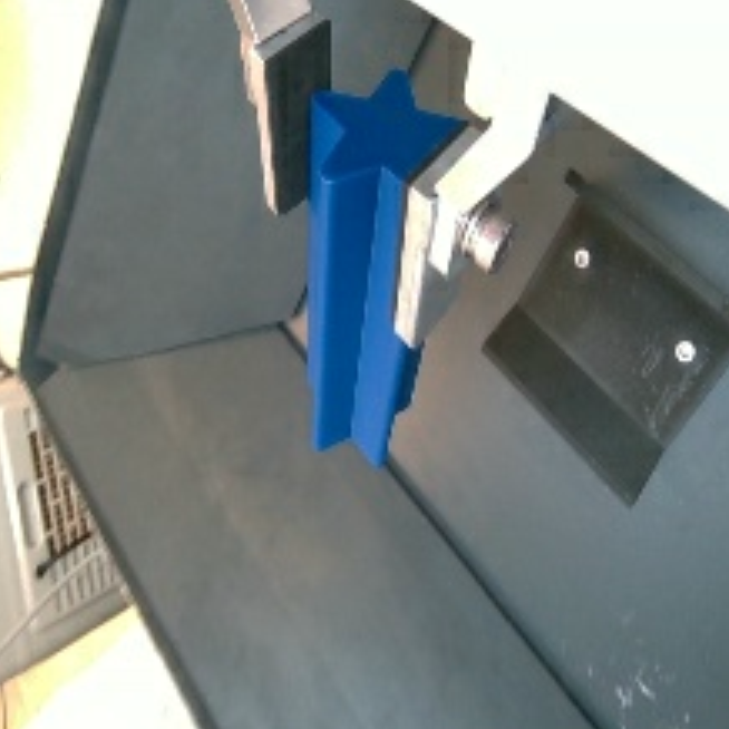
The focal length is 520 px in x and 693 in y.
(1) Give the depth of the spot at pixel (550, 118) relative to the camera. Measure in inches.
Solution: 3.6 inches from the camera.
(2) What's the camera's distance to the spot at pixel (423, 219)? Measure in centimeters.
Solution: Looks like 11.3 centimeters.
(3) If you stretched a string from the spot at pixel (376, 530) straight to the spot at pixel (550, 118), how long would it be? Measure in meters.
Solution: It's about 0.365 meters.
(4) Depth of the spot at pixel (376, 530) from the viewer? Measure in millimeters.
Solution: The depth is 431 millimeters.
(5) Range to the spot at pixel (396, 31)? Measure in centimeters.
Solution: Roughly 39.7 centimeters.
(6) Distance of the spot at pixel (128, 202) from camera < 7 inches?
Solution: no
